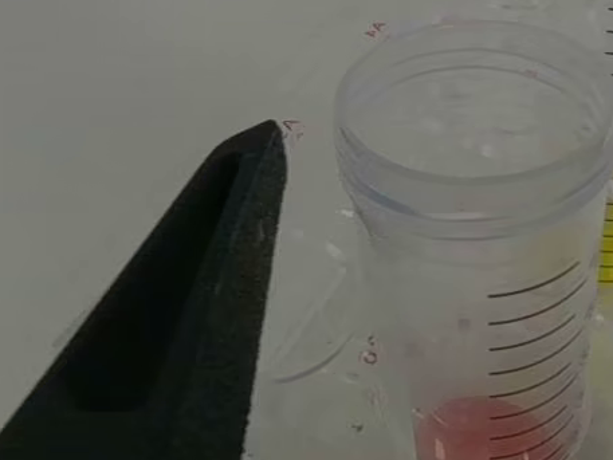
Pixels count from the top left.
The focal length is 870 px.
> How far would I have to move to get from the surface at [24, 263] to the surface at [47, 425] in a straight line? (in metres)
Roughly 0.170 m in a straight line.
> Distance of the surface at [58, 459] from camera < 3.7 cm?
no
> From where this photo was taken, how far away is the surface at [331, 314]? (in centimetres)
The surface at [331, 314] sits about 22.5 cm away.
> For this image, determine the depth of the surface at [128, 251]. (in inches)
Around 9.6 in.
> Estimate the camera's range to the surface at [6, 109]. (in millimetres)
282 mm.
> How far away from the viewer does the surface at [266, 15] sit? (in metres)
Close to 0.316 m.
